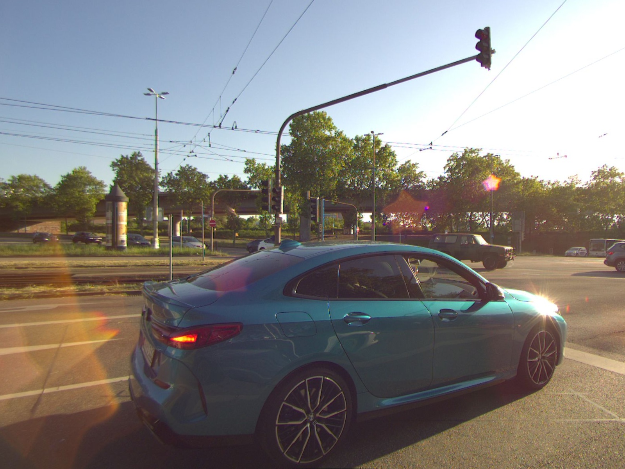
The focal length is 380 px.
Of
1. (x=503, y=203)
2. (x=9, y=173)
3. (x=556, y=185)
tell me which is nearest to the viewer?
(x=503, y=203)

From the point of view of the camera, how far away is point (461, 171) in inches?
2654

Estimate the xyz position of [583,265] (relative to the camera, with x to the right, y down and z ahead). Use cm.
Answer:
(1617, 176, 2190)

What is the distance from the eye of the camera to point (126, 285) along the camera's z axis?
1079cm

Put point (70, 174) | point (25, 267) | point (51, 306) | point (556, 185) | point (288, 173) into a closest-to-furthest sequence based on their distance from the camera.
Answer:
point (51, 306), point (25, 267), point (288, 173), point (556, 185), point (70, 174)

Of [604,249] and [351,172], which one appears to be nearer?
[604,249]

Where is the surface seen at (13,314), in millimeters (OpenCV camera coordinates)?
(-5397, 1396, 7349)

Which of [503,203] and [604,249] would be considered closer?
[604,249]

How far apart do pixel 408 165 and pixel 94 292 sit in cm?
7192

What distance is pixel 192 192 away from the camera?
76439 mm

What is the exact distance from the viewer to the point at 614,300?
9014 millimetres

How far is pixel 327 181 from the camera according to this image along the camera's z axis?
5876 cm

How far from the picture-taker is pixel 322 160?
50.2 metres

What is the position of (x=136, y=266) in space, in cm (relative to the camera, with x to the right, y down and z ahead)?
(-808, 143, 1838)

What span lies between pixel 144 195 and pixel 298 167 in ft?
141

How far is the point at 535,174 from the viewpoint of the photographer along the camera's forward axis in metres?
67.0

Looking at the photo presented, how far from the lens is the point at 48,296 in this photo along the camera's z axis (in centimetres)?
933

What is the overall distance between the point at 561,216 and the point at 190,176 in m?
69.3

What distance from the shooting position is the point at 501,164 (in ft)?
254

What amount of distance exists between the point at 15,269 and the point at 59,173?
73167 mm

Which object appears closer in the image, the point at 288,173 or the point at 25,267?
the point at 25,267

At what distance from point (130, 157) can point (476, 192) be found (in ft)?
203

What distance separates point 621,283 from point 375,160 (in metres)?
43.7
